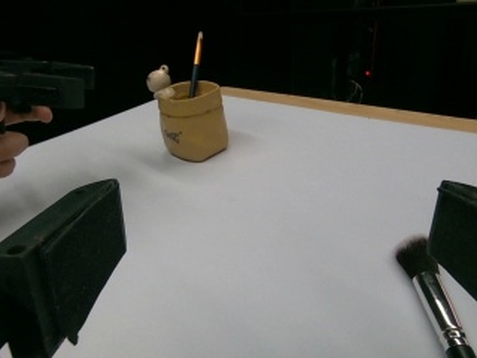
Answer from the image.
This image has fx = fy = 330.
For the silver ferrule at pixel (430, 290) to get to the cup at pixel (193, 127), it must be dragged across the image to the left.
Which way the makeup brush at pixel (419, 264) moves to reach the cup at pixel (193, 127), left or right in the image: left.
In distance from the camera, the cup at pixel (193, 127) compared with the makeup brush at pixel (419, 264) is farther.
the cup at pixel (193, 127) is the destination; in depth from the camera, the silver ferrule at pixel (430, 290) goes farther
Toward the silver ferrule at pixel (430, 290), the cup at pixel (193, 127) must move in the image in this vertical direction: down.
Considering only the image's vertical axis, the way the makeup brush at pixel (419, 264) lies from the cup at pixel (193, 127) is down.
